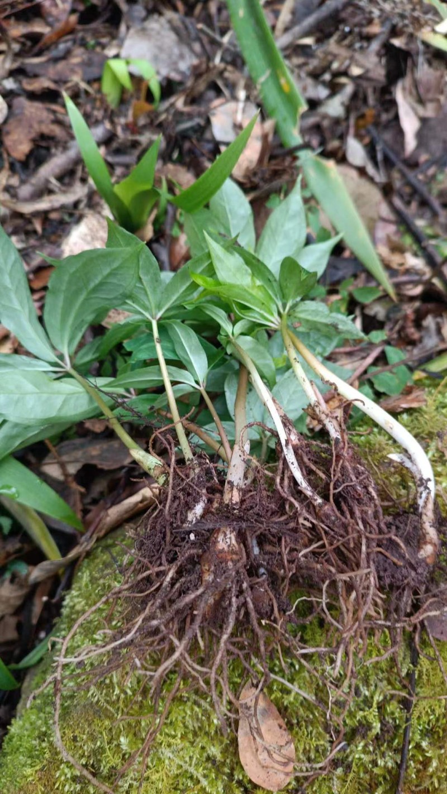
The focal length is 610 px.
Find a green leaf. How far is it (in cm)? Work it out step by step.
Position in the image: (343, 214)
Edge pixels: (310, 159), (393, 297)
Size in pixels = √((393 − 310)² + (297 − 159)²) = 161 px
Real size ≈ 11.0 cm
Distance = focal length × real size / size in pixels = 610 × 11.0 / 161 = 41.7 cm
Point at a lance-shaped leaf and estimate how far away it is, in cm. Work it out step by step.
Position in the image: (86, 291)
Edge pixels: (48, 334), (141, 243)
Size in pixels = √((141 − 48)² + (334 − 243)²) = 130 px
Real size ≈ 6.5 cm
Distance = focal length × real size / size in pixels = 610 × 6.5 / 130 = 30.5 cm
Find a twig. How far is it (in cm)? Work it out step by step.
Position in the image: (58, 165)
Edge pixels: (17, 197), (107, 127)
Size in pixels = √((107 − 17)² + (197 − 127)²) = 114 px
Real size ≈ 8.3 cm
Distance = focal length × real size / size in pixels = 610 × 8.3 / 114 = 44.4 cm
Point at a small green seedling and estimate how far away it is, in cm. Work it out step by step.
Position in the image: (142, 177)
Edge pixels: (88, 171), (223, 182)
Size in pixels = √((223 − 88)² + (182 − 171)²) = 135 px
Real size ≈ 8.0 cm
Distance = focal length × real size / size in pixels = 610 × 8.0 / 135 = 36.1 cm
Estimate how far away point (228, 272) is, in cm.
29.8
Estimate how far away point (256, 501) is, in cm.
28.2
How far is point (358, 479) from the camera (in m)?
0.289
